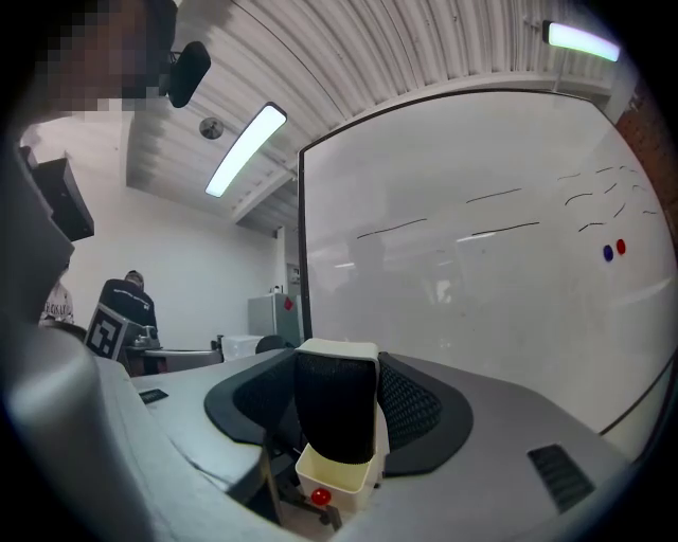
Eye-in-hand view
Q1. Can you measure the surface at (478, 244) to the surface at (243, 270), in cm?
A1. 292.5 centimetres

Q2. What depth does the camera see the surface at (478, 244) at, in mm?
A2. 207 millimetres

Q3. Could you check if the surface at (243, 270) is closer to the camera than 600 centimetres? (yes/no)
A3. yes

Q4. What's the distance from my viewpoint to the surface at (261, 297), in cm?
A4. 224.4 centimetres

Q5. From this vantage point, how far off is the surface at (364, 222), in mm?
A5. 305 millimetres

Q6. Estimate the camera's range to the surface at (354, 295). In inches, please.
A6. 11.3 inches

